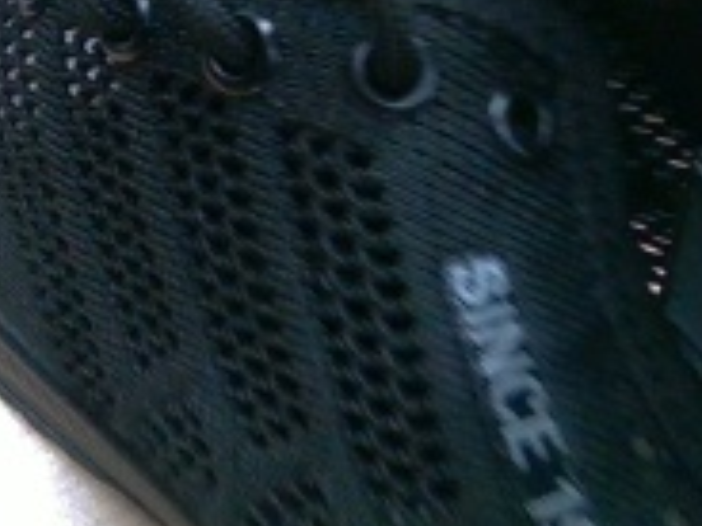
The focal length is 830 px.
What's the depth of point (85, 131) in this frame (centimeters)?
roughly 12.2 cm

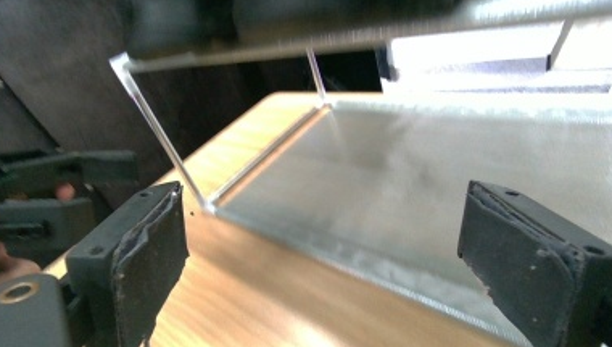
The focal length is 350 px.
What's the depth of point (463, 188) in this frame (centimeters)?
roughly 32.7 cm

